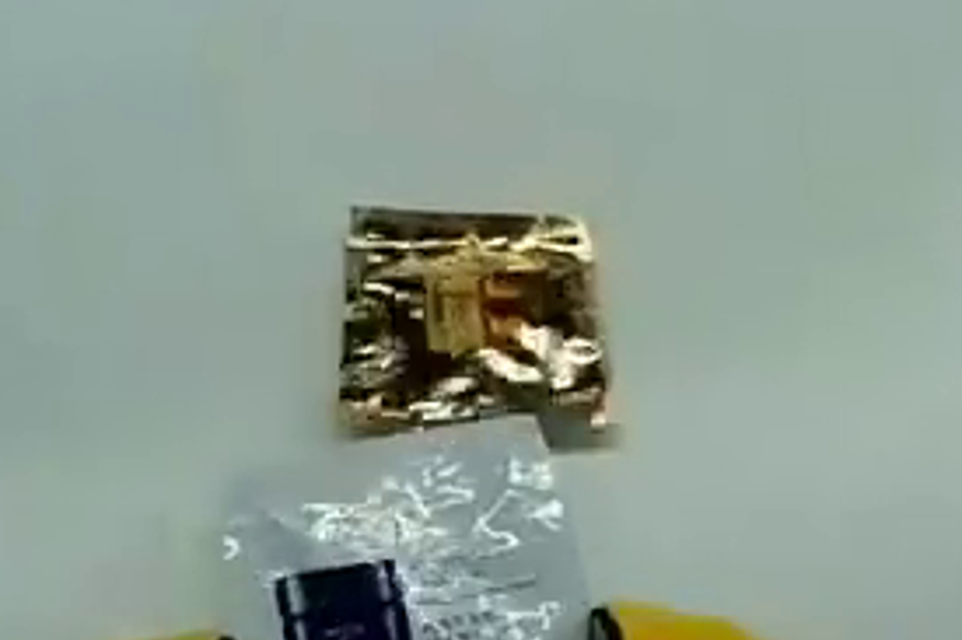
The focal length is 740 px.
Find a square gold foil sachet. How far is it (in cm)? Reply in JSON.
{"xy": [470, 323], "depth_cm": 17.7}
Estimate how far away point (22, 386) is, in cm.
16.7
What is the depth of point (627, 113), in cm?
22.2
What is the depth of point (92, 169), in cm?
21.0
